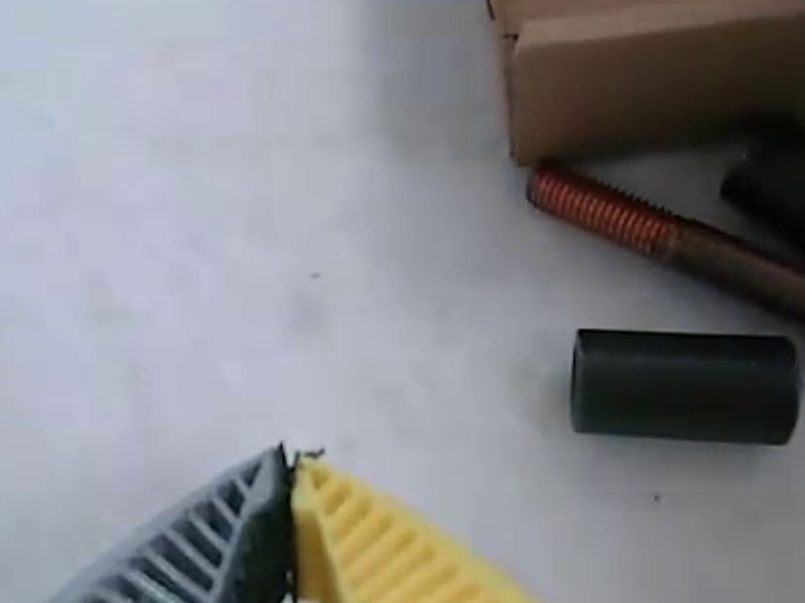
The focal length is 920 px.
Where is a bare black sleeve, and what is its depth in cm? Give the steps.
Location: (686, 386)
Edge pixels: (683, 439), (688, 333)
Size in pixels = √((688 - 683)² + (439 - 333)²) = 106 px
Physical size ≈ 1.8 cm
Distance from the camera = focal length · physical size / size in pixels = 920 · 1.8 / 106 = 15.6 cm
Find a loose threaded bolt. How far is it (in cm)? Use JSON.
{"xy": [706, 258], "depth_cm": 16.5}
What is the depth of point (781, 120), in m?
0.170
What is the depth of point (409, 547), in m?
0.109
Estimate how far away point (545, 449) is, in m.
0.164
